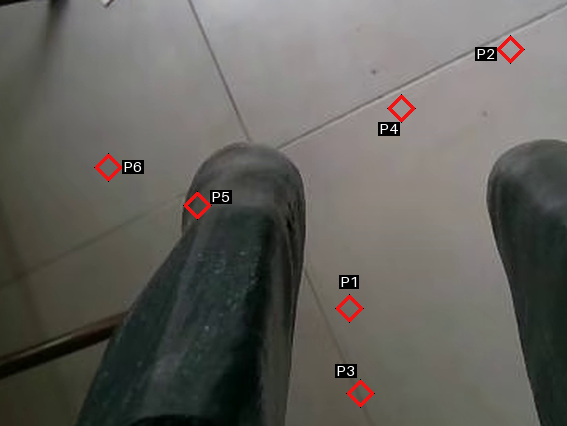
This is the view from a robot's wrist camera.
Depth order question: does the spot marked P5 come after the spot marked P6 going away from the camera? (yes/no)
no
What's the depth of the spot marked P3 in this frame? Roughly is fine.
around 71cm
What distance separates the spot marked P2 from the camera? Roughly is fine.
around 61cm
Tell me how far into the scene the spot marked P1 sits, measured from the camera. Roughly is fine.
around 70cm
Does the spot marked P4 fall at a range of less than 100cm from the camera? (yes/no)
yes
